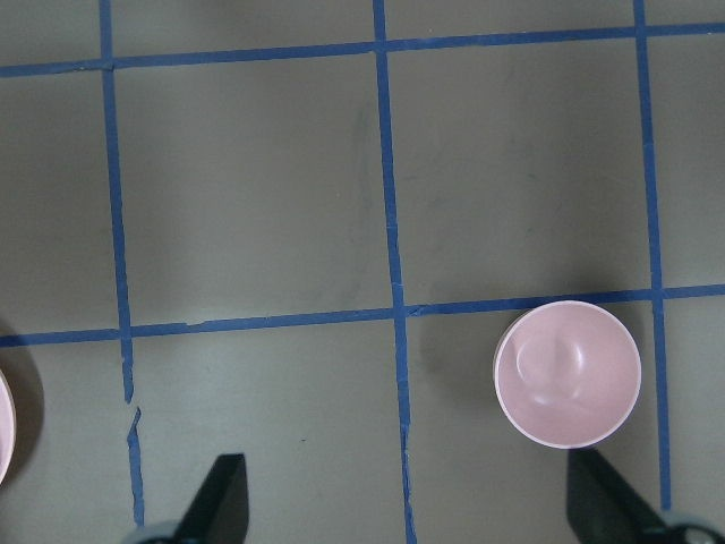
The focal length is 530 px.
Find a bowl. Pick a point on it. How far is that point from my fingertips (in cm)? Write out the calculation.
Where the fingertips would meet: pixel (404, 463), depth ≈ 16.0 cm
Bowl: pixel (568, 368), depth ≈ 46.8 cm
Forward = object depth − fingertip depth = 46.8 − 16.0 = 30.8 cm
Right of the fingertips ≈ 16.9 cm
Down from the fingertips ≈ 2.7 cm
Total distance = √(forward² + right² + down²) = √(30.8² + 16.9² + 2.7²) = 35.2 cm
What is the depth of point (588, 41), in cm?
46.4
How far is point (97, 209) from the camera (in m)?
0.458
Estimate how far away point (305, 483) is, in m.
0.470
